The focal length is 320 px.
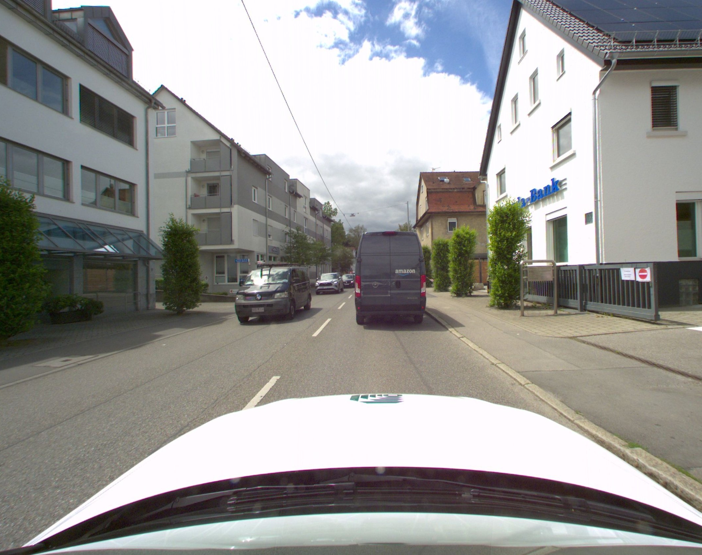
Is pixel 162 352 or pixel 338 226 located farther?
pixel 338 226

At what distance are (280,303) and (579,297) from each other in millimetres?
9406

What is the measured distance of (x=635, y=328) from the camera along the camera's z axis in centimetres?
664

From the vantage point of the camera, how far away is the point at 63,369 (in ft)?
20.5

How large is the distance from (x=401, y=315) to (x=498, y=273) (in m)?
4.32

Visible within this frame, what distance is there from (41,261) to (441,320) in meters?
10.6

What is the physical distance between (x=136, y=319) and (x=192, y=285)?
2.34 m

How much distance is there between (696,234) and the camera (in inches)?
343

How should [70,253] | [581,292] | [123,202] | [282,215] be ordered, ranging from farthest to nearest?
1. [282,215]
2. [123,202]
3. [70,253]
4. [581,292]

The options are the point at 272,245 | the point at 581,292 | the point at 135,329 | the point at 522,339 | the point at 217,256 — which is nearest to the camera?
the point at 522,339

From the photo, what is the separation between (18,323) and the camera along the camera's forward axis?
8.27 meters

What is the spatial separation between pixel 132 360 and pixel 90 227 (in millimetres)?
10630

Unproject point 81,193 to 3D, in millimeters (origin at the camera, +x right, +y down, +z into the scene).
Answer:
(-10586, -3275, 13385)

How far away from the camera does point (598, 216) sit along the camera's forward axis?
8884mm

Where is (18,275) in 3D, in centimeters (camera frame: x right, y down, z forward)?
(-776, -6, 808)

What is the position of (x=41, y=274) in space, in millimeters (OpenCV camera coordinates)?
(-7624, -96, 8494)

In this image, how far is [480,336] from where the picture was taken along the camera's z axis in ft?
23.6

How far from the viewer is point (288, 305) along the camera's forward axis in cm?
1109

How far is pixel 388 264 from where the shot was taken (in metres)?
8.76

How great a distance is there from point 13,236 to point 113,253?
197 inches

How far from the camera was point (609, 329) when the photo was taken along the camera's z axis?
6758 mm

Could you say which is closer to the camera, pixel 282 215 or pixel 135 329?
pixel 135 329

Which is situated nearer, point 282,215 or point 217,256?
point 217,256
